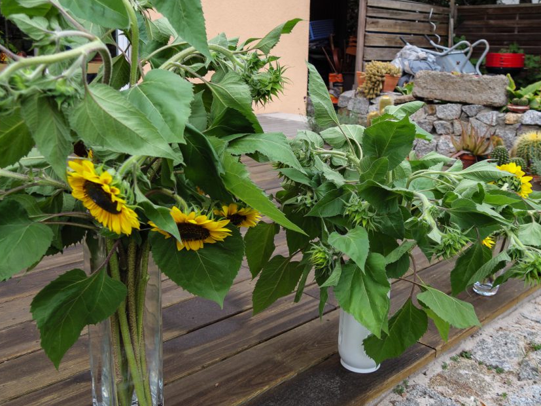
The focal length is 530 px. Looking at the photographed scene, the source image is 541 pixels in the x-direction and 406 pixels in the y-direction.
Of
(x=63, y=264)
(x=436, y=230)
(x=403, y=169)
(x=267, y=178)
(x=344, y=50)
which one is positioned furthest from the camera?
(x=344, y=50)

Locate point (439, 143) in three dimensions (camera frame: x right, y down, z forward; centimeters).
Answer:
(144, -51, 455)

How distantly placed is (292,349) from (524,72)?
22.1ft

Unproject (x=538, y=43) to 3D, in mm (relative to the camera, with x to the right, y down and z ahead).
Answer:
(3492, -2078, 6965)

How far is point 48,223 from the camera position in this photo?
0.65 m

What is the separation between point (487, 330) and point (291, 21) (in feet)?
3.71

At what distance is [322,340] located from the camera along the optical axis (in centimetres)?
121

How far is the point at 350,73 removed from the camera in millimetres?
8038

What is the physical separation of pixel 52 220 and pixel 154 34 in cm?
29

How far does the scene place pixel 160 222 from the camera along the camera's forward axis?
21.5 inches

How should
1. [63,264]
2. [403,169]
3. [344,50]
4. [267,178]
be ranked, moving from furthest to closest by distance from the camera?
[344,50]
[267,178]
[63,264]
[403,169]

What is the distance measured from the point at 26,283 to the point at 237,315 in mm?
636

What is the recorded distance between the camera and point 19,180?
0.63 metres

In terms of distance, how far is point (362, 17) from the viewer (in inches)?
240

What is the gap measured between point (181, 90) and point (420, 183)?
525mm

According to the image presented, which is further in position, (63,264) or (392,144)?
(63,264)

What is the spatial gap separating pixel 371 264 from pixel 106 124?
0.50 meters

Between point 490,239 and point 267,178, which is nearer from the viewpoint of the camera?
point 490,239

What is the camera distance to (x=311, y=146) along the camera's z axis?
0.88 m

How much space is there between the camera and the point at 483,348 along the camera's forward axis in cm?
140

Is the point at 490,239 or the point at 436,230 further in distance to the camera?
the point at 490,239

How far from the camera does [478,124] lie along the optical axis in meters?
4.42

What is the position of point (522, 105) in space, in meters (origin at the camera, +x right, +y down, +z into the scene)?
(2.01, -0.78, 4.28)
